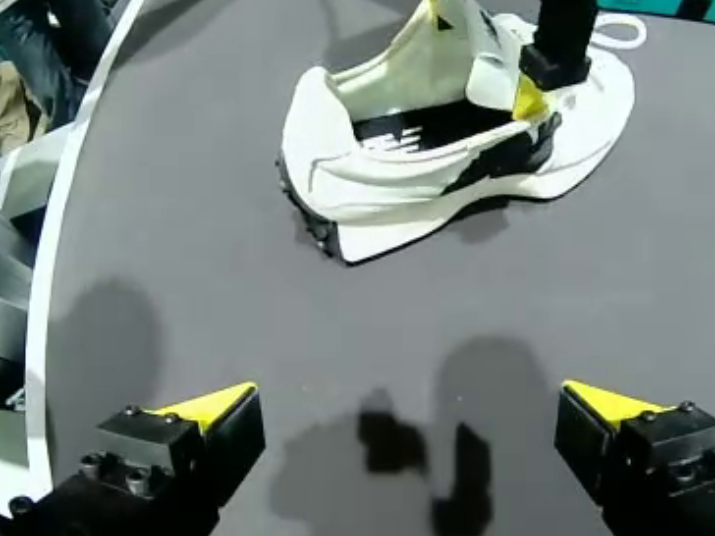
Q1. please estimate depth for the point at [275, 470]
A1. 24.6 centimeters

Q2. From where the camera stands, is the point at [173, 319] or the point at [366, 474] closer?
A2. the point at [366, 474]

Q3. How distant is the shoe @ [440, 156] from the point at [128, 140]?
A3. 33.1 centimeters

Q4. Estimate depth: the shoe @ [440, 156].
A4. 22.1 centimeters

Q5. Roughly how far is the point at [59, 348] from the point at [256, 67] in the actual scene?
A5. 32.9 centimeters

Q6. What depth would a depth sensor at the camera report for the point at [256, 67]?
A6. 37.8 centimeters

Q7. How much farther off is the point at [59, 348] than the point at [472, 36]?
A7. 7.3 centimeters

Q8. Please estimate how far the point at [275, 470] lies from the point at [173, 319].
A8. 13.3 centimeters

